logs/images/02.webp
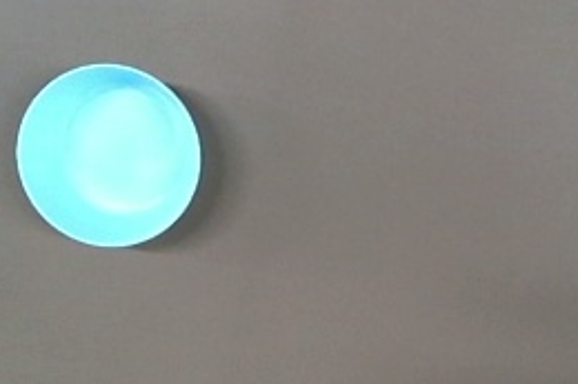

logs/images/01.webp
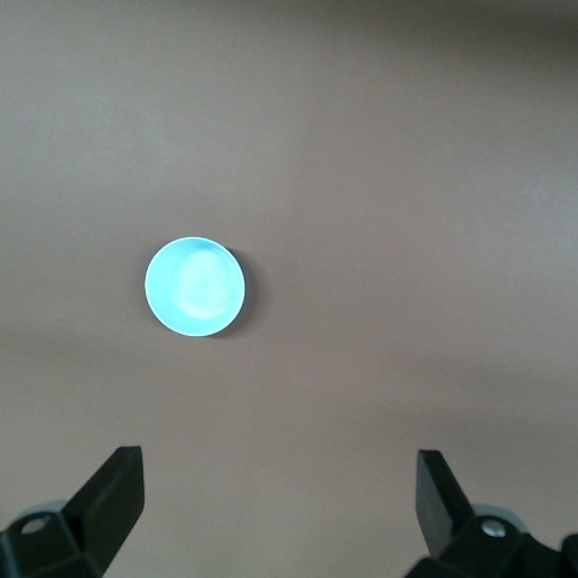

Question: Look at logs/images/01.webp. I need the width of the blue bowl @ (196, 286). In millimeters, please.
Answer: 121 mm

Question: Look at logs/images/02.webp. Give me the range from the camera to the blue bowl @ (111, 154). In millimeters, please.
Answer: 596 mm

